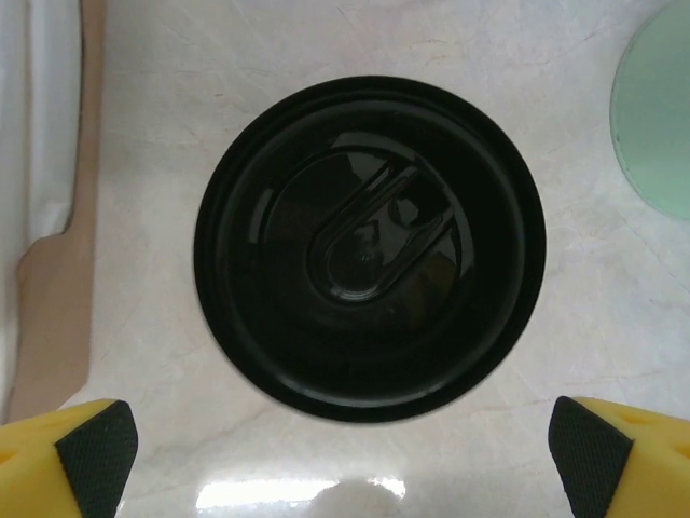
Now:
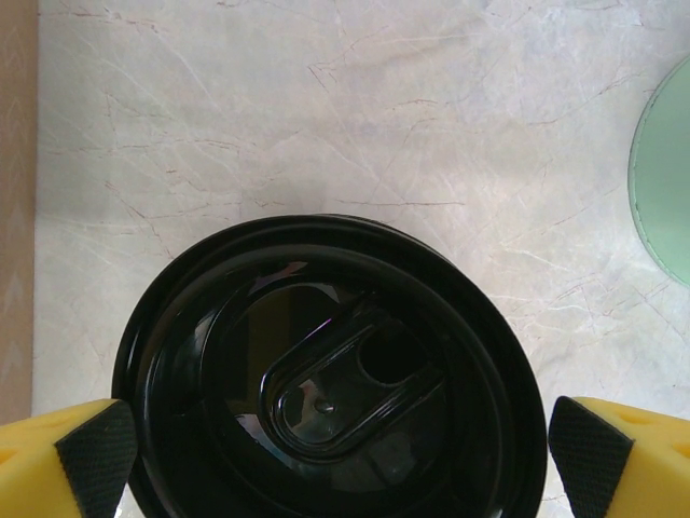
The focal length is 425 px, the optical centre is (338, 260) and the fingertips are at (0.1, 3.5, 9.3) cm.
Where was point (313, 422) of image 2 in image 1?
[353, 272]
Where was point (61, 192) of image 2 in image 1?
[124, 111]
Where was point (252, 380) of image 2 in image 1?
[300, 242]
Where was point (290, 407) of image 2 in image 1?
[334, 261]
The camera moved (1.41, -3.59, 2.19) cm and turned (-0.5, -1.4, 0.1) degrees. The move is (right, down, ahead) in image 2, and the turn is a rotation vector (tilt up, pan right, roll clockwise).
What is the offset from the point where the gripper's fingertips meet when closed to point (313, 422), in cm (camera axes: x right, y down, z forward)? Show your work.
Same point in image 1: (353, 272)
Lens distortion: small
Corrected for the turn = (353, 272) rotated by (0.5, 1.4, -0.1) degrees = (363, 268)
Shift in y = 268 - 422 = -154 px
Pixels from centre = 268 - 260 = 8 px
Depth = (focal length * move down - pixels from centre * move ahead) / shift = (425 * (-3.59) - 8 * 2.19) / (-154) = (-1525.75 - 17.52) / (-154) = -1543.27 / (-154) = 10.0 cm
Right of the camera = (x - centre x) * depth / focal length = (313 - 338) * 10.0 / 425 = -0.6 cm
Down from the camera = (y - centre y) * depth / focal length = (422 - 260) * 10.0 / 425 = 3.8 cm
Offset = (right, down, depth) - fingertips = (-0.6, 3.8, 10.0) - (0.1, 3.5, 9.3) = (-0.7, 0.3, 0.7) cm
Is that point where the fingertips would close? maybe
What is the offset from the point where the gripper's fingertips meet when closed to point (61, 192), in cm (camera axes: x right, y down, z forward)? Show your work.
Same point in image 1: (124, 111)
Lens distortion: small
Corrected for the turn = (124, 111) rotated by (0.5, 1.4, -0.1) degrees = (136, 109)
Shift in y = 109 - 192 = -83 px
Pixels from centre = 109 - 260 = -151 px
Depth = (focal length * move down - pixels from centre * move ahead) / shift = (425 * (-3.59) - (-151) * 2.19) / (-83) = (-1525.75 - (-330.69)) / (-83) = -1195.06 / (-83) = 14.4 cm
Right of the camera = (x - centre x) * depth / focal length = (61 - 338) * 14.4 / 425 = -9.4 cm
Down from the camera = (y - centre y) * depth / focal length = (192 - 260) * 14.4 / 425 = -2.3 cm
Offset = (right, down, depth) - fingertips = (-9.4, -2.3, 14.4) - (0.1, 3.5, 9.3) = (-9.5, -5.8, 5.1) cm
Is that point where the fingertips would close? no
